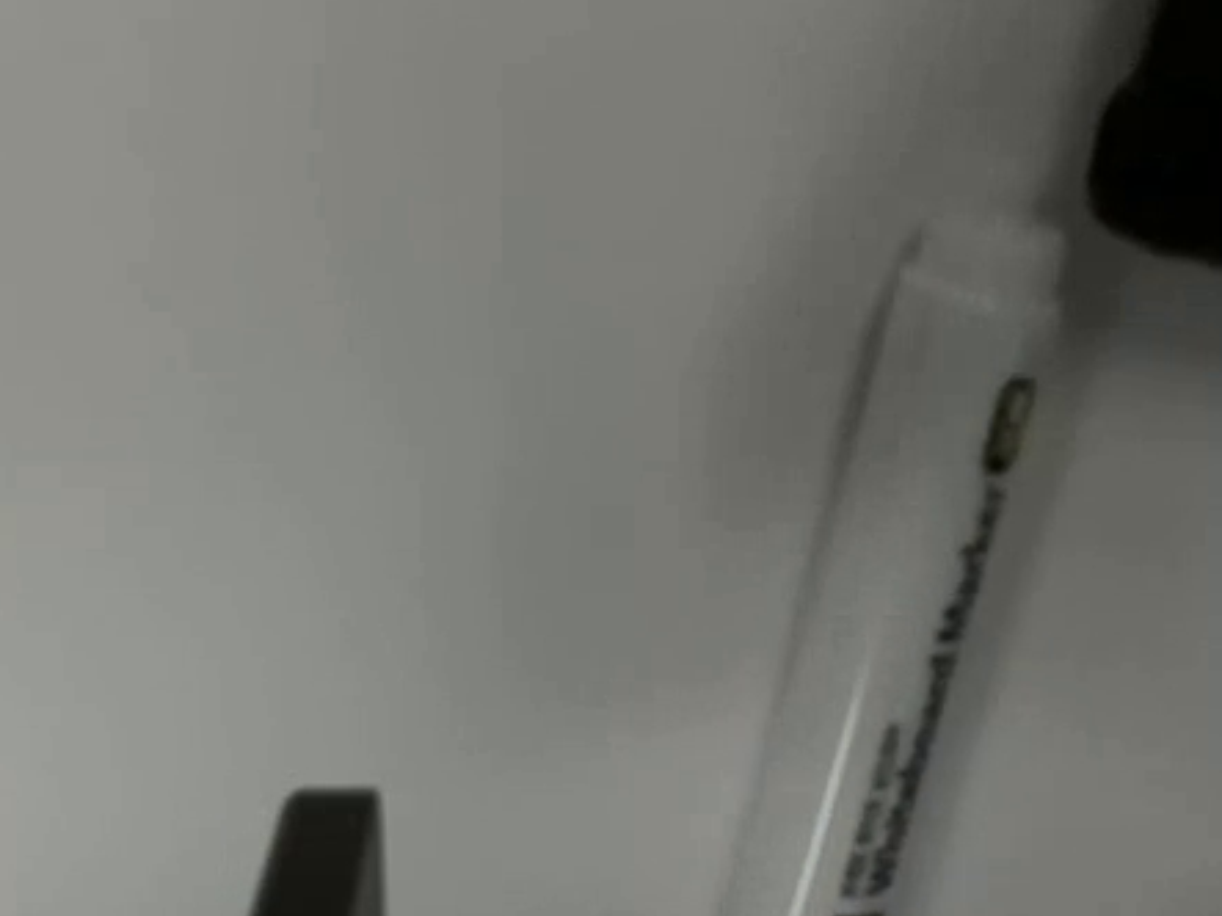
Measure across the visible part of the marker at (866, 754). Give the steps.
Real size: about 1.7 cm
Edge pixels: (767, 725), (928, 773)
Size in pixels = sqrt((928 - 767)^2 + (773 - 725)^2) = 168 px
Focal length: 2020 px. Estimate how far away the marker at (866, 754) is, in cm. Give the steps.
Depth = focal length * real size / size in pixels = 2020 * 1.7 / 168 = 20.4 cm
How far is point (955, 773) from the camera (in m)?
0.212
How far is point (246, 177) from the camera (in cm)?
18.7
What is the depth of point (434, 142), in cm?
18.5
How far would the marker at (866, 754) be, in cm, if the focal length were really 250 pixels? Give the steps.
Depth = focal length * real size / size in pixels = 250 * 1.7 / 168 = 2.5 cm
